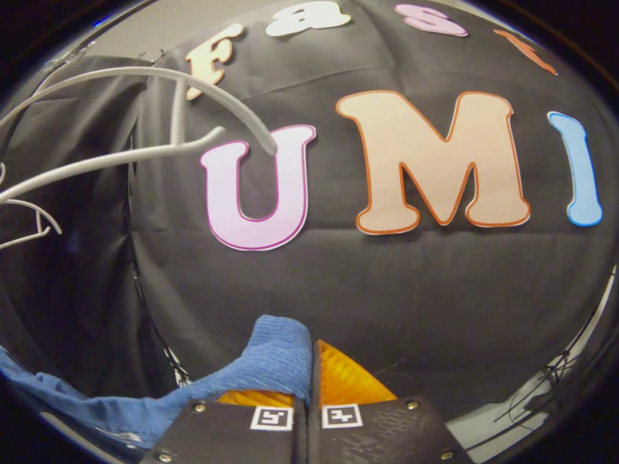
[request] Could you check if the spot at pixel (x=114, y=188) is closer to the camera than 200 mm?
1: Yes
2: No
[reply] 2: No
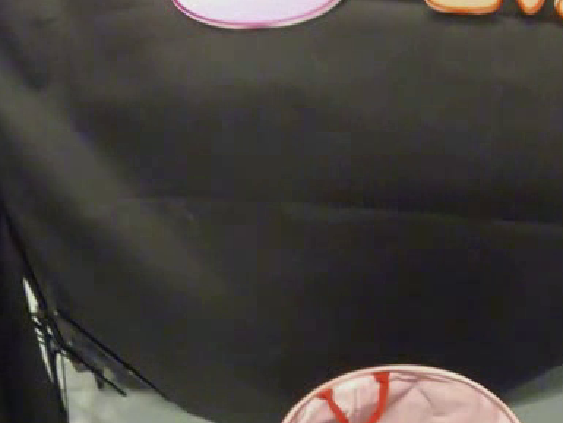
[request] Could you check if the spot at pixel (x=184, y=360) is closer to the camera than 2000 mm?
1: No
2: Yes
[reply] 2: Yes
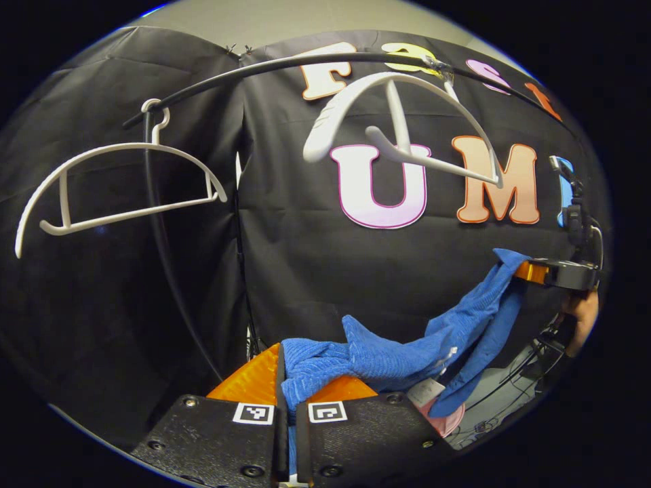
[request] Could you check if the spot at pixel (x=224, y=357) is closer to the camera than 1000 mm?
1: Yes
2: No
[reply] 1: Yes
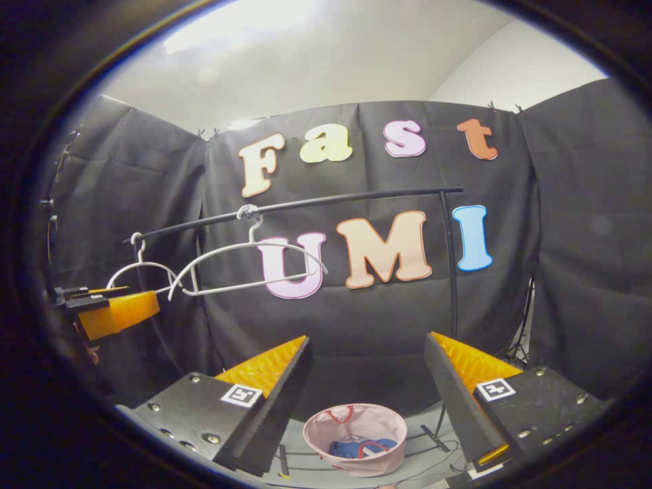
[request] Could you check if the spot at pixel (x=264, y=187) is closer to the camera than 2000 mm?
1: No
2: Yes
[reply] 2: Yes
